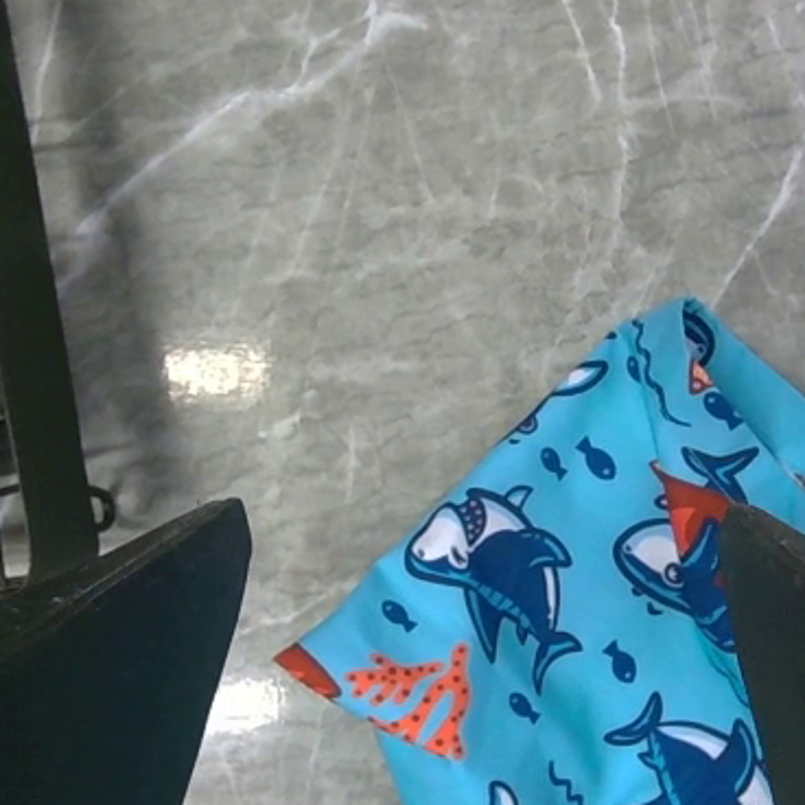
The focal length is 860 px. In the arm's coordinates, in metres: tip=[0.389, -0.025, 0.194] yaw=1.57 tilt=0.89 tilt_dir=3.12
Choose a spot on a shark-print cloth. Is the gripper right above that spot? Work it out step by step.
Shark-print cloth: pixel (532, 650)
Where the gripper would land: (489, 474)
Offset right in the image ≈ 0.015 m
Offset up in the image ≈ -0.064 m
Image right, in the arm's axes = (cos(yaw), sin(yaw)) = (cos(1.57), sin(1.57)) = (0.001, 1.000)
Image up, in the arm's axes = (-sin(yaw), cos(yaw)) = (-1.000, 0.001)
Move = offset right × image right + offset up × image up = 0.015 × (0.001, 1.000) + (-0.064) × (-1.000, 0.001) = (0.064, 0.015) m
Goal = tip + move = (0.389, -0.025) + (0.064, 0.015) = (0.453, -0.010) m
Distance to move = √(0.064² + 0.015²) = 0.066 m
Lined up (within 0.02 m)? 0.066 ≥ 0.02, so no
